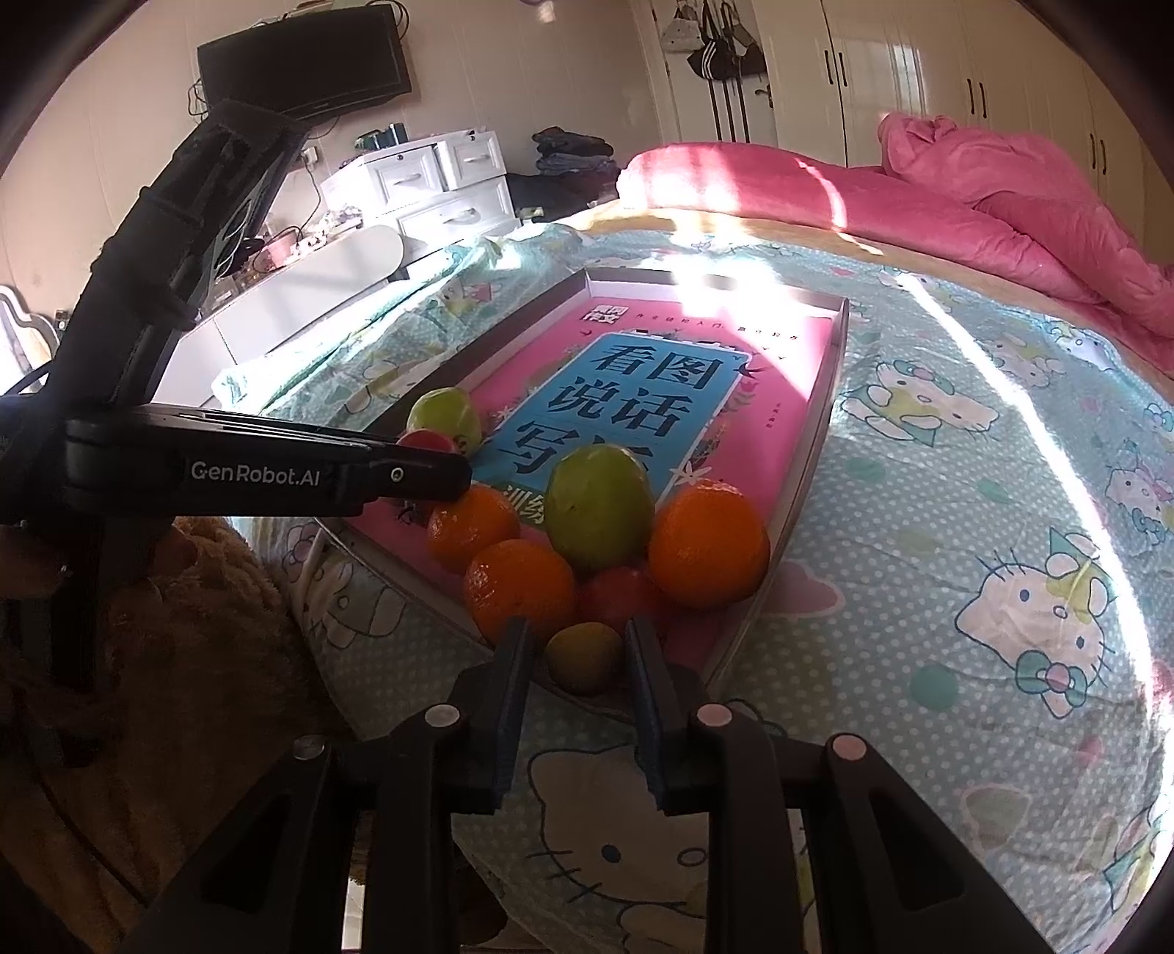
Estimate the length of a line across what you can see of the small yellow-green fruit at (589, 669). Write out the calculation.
True size ≈ 2.0 cm
Endpoints: (575, 625), (597, 693)
Size in pixels = √((597 − 575)² + (693 − 625)²) = 71 px
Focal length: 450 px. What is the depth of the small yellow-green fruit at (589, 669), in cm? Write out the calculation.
Depth = focal length × true size / size in pixels = 450 × 2.0 / 71 = 12.7 cm
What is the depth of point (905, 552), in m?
0.156
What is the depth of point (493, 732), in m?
0.076
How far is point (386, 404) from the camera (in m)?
0.307
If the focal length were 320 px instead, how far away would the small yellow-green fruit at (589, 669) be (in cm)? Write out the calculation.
Depth = focal length × true size / size in pixels = 320 × 2.0 / 71 = 9.0 cm
